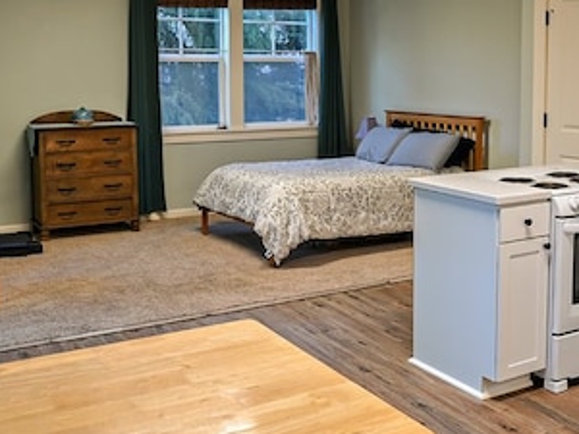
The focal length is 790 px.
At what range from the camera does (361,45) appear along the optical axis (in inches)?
319

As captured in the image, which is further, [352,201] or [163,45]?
[163,45]

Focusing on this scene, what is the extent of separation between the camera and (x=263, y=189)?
5875 millimetres

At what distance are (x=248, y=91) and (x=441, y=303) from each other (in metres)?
4.84

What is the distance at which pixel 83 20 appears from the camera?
23.3 feet

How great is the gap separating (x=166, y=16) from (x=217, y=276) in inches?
124

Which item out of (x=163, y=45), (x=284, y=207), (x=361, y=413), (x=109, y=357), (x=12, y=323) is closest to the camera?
(x=361, y=413)

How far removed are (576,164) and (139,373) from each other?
3103 mm

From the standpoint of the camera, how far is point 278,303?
4.87m

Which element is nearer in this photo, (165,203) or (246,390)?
(246,390)

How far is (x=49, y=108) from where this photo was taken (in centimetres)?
710

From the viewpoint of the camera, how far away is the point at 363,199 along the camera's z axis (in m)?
5.94

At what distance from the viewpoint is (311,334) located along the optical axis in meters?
4.30

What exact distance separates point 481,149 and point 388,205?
1060 mm

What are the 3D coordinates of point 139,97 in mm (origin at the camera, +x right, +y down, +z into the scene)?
(-1353, -1098, 7330)

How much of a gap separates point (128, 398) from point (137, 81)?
19.8 feet

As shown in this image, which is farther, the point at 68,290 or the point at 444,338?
the point at 68,290

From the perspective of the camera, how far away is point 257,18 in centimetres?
789

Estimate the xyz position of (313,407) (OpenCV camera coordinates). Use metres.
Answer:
(0.05, 0.35, 1.50)

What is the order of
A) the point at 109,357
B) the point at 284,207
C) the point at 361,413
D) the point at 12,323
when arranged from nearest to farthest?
1. the point at 361,413
2. the point at 109,357
3. the point at 12,323
4. the point at 284,207

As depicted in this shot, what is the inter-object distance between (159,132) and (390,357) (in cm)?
420

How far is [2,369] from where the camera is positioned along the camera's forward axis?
1.75m

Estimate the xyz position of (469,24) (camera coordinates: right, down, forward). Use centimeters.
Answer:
(153, -163, 650)
